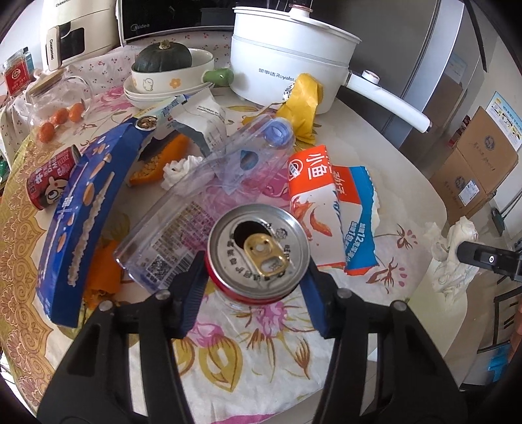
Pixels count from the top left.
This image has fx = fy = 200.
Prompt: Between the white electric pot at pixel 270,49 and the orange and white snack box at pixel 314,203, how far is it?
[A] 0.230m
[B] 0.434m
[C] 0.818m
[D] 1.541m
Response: [A] 0.230m

